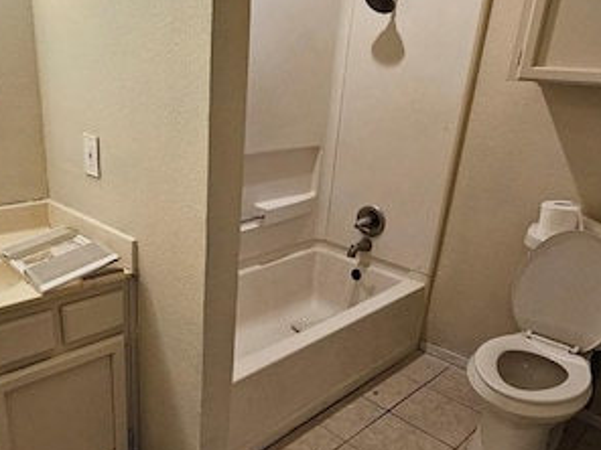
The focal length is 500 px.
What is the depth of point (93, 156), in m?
1.57
